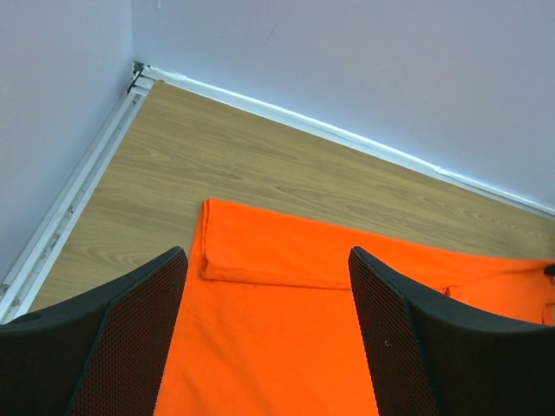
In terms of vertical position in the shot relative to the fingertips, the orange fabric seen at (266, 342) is further down.
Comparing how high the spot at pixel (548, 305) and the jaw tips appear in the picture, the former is lower.
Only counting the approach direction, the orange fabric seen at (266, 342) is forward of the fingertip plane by 5 cm.
